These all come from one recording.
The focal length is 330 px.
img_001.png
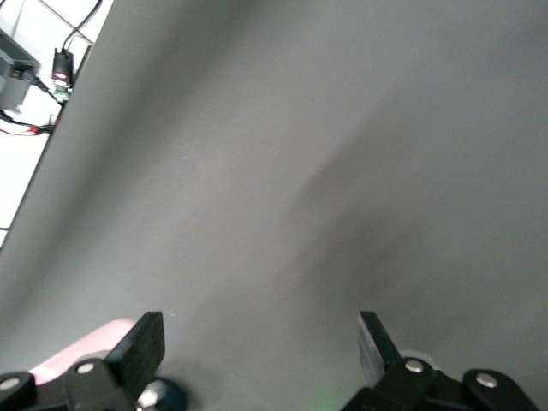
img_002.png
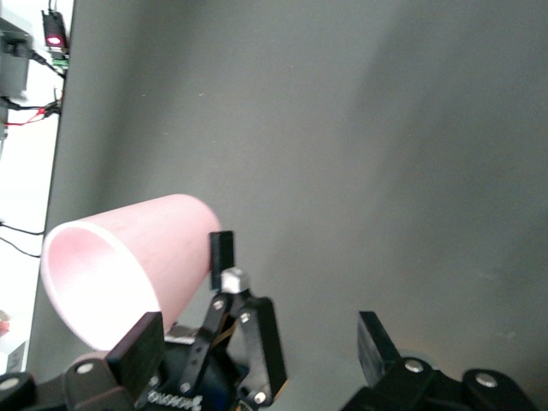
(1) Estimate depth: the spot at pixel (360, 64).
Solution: 497 mm
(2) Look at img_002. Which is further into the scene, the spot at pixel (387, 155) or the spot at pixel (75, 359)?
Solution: the spot at pixel (75, 359)
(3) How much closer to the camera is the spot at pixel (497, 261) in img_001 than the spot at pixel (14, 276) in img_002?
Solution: 245 mm
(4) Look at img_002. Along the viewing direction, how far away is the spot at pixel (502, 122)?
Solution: 492 mm
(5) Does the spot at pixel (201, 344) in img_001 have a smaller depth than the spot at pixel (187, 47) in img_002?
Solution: nope
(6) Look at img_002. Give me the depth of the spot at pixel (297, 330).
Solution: 724 mm
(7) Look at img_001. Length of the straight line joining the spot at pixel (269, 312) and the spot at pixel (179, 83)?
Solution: 494 mm
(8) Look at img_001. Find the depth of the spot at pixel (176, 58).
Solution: 560 mm
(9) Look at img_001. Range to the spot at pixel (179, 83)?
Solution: 574 mm
